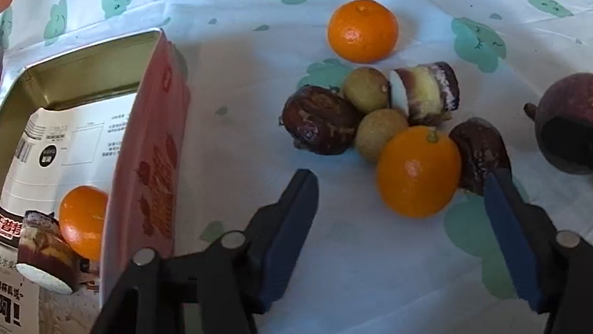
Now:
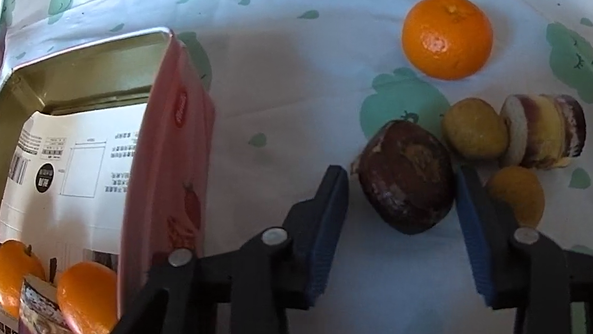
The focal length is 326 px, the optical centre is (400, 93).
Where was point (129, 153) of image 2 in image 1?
[122, 128]
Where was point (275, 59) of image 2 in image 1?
[236, 59]
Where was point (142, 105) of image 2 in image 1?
[134, 93]
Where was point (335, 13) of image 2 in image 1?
[282, 25]
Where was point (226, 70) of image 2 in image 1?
[199, 68]
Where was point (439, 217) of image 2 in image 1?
[344, 140]
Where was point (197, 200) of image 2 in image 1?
[175, 148]
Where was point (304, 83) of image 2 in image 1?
[256, 73]
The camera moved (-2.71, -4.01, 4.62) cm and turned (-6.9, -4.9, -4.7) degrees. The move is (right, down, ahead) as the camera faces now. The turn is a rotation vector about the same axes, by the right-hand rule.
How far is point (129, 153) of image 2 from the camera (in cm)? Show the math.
In image 1: (122, 128)
Lens distortion: too large to triangulate
Depth by eye ≈ 11.7 cm
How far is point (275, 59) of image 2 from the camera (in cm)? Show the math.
In image 1: (236, 59)
Lens distortion: too large to triangulate
Depth by eye ≈ 16.7 cm
